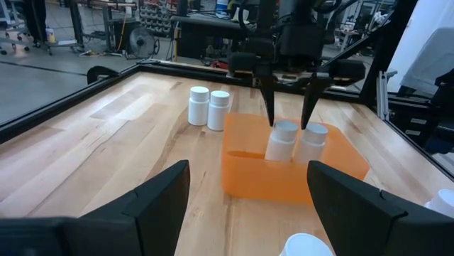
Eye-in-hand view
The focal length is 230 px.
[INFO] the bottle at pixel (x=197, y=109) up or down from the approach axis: down
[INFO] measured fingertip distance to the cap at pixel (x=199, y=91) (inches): 13
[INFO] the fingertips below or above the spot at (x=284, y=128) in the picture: below
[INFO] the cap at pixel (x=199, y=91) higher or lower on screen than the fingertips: higher
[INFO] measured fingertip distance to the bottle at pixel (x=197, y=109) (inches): 14
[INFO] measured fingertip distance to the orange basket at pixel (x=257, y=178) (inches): 7
